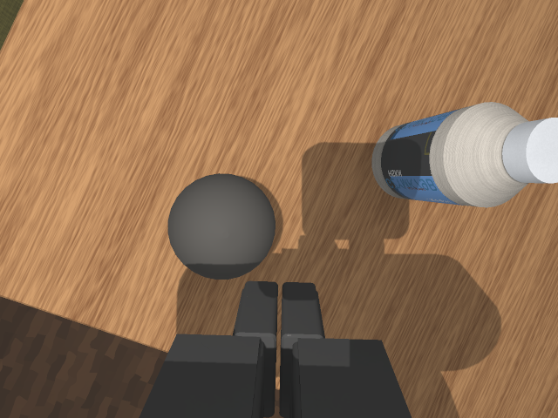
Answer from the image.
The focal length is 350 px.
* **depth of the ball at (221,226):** 190 millimeters
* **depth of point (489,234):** 303 millimeters
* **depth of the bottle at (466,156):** 184 millimeters
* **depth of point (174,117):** 243 millimeters
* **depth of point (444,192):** 205 millimeters
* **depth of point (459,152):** 186 millimeters
